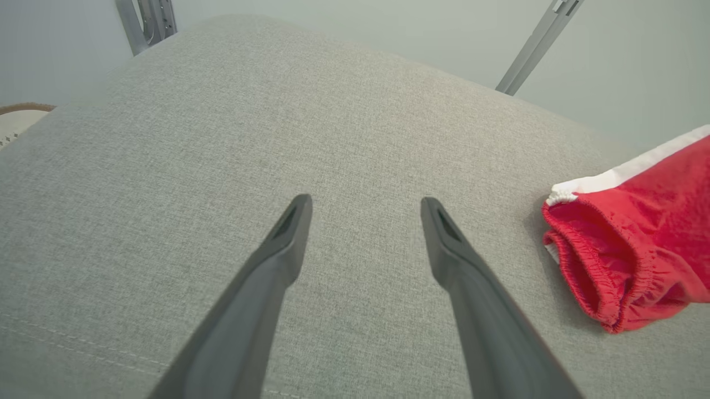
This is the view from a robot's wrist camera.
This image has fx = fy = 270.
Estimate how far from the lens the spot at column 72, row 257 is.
15.8 cm

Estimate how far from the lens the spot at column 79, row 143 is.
20.3 cm

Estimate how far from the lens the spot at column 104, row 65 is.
61.2 cm

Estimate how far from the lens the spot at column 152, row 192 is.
19.1 cm

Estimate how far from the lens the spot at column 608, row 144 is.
41.0 cm

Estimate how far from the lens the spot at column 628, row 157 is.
39.8 cm

